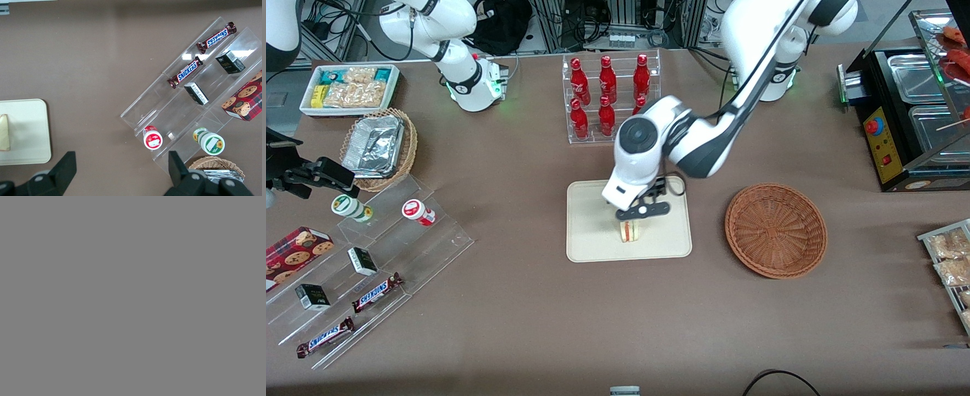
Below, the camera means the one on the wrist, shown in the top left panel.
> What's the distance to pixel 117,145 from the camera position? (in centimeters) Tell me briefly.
Pixel 117,145 appears at a camera distance of 63.2 cm.
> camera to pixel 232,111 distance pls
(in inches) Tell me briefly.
In camera coordinates, pixel 232,111 has a depth of 17.0 in.
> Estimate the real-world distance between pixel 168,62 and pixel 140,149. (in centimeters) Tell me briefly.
As the crow flies, pixel 168,62 to pixel 140,149 is 35.5 cm.
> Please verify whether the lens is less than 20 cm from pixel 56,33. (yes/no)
no
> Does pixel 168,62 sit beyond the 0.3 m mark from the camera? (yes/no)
yes
